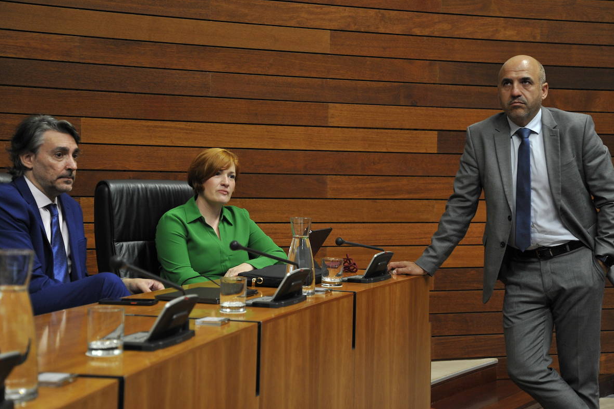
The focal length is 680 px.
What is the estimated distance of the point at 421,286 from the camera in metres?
2.48

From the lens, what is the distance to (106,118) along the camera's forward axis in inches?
136

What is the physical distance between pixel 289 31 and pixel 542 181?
71.9 inches

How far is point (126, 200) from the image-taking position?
8.86ft

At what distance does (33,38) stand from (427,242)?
234 cm

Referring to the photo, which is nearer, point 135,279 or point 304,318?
point 304,318

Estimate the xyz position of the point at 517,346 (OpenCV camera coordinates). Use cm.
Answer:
(73, 49, 233)

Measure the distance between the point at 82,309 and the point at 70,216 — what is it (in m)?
0.86

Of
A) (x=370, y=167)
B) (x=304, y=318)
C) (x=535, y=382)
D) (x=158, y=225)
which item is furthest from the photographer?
(x=370, y=167)

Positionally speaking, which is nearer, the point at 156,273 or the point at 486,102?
the point at 156,273

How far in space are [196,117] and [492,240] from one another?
1.81m

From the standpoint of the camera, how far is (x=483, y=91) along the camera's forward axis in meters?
3.96

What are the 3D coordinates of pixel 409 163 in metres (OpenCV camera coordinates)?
(0.59, -0.24, 3.90)

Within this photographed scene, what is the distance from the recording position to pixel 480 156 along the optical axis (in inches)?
99.4

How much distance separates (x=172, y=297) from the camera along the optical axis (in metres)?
1.83

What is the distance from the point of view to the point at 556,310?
2.34 m

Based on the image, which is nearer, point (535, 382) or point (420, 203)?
point (535, 382)

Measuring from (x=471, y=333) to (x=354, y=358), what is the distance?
7.08 feet

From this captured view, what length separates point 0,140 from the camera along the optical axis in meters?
3.28

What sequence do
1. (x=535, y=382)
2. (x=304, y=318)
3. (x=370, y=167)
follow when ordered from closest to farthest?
(x=304, y=318) < (x=535, y=382) < (x=370, y=167)

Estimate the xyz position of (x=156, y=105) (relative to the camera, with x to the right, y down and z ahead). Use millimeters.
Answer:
(-778, -512, 3522)

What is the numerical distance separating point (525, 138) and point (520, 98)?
14cm

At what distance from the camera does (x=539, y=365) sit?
2275 millimetres
